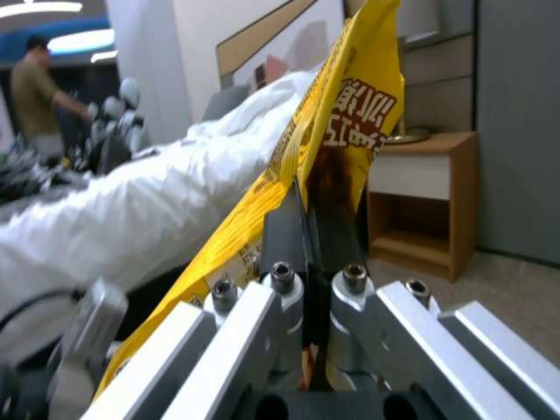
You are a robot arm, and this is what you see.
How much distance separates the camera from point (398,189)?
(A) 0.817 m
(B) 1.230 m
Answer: B
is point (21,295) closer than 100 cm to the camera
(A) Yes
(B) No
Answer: A
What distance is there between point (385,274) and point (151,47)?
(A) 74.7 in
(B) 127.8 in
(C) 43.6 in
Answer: B
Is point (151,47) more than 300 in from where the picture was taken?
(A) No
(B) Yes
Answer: A
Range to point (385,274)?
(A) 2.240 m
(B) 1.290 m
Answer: B
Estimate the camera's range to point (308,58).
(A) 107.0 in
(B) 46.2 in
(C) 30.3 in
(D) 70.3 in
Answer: D
